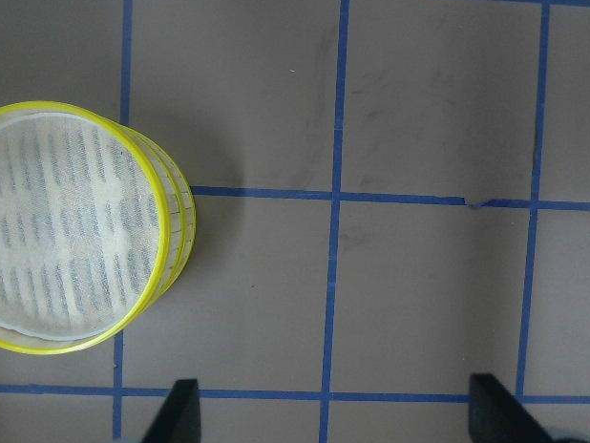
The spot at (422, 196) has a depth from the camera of 0.509 metres.
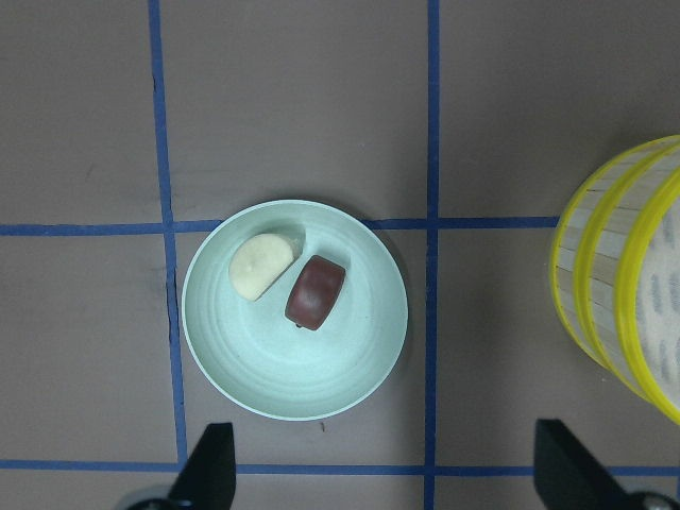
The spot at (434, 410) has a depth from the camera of 0.466 metres.
